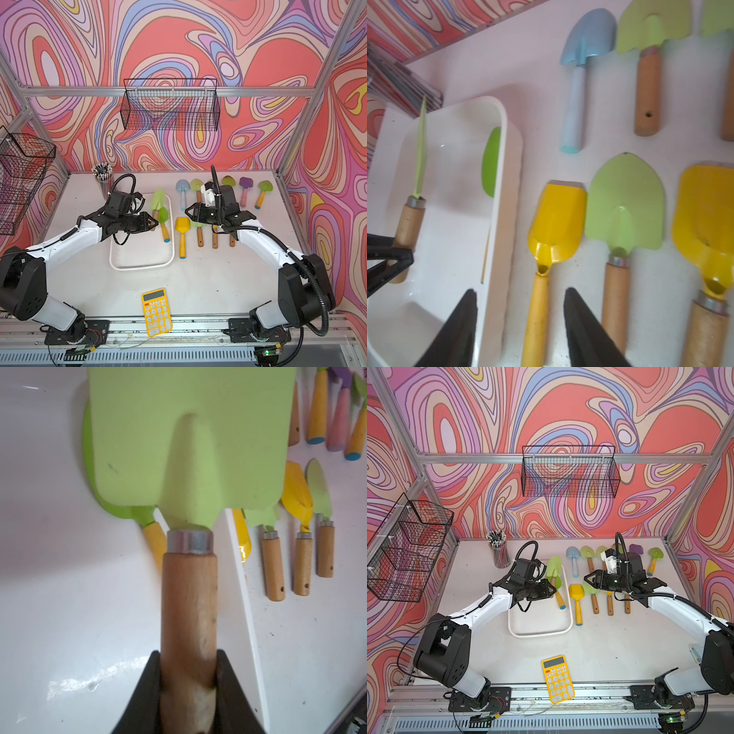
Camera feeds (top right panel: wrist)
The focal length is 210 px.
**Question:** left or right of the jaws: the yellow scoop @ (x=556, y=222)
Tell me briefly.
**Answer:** Confirmed: right.

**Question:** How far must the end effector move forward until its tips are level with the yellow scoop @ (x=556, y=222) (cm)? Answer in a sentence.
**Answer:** That'd be 13.6 centimeters.

